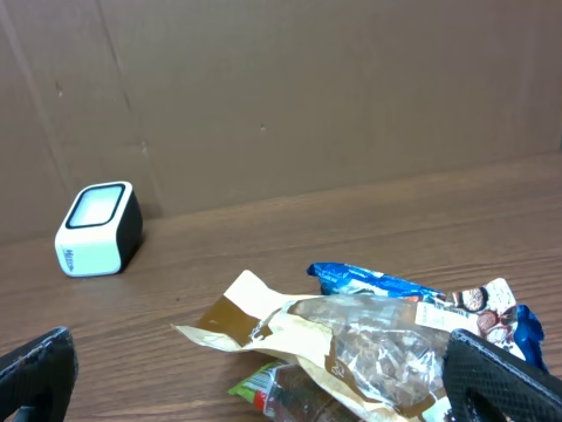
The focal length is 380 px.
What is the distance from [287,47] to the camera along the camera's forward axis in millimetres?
541

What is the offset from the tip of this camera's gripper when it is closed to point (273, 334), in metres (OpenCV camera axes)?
(0.001, 0.050, 0.164)

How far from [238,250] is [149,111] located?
0.259 metres

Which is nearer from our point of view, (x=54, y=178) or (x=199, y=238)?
(x=199, y=238)

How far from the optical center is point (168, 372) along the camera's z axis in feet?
1.082

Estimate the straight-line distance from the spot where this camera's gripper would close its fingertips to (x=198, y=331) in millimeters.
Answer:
185

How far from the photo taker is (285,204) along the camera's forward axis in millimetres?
608

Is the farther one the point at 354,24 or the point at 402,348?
the point at 354,24

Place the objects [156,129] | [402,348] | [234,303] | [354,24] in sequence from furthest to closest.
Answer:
[156,129] > [354,24] > [234,303] > [402,348]

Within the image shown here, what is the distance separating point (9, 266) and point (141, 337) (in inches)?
13.16

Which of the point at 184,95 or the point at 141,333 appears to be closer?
the point at 141,333

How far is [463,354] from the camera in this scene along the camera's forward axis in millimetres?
89

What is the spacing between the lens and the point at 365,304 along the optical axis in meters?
0.295

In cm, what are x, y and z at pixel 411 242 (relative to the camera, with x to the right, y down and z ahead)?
(15.4, 3.7, 45.9)

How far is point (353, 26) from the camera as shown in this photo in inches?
21.03

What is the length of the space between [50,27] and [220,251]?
398mm

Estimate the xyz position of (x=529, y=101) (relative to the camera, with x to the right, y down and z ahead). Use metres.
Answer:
(0.375, -0.166, 0.593)

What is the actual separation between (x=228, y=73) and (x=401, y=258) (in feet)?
1.151

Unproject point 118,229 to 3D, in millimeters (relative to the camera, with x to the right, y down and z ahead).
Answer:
(-213, 24, 485)

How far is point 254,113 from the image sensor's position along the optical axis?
22.74 inches

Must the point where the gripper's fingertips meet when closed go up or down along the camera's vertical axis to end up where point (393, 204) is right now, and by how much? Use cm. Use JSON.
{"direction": "up", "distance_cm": 4.4}

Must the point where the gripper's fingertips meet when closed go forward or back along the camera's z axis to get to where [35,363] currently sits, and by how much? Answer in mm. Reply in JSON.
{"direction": "back", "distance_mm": 19}

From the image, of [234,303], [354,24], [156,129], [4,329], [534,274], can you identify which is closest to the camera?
[234,303]

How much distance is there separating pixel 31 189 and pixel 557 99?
850mm

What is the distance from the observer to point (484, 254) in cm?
41.8

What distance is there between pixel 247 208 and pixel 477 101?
1.269 ft

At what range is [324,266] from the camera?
36.5 centimetres
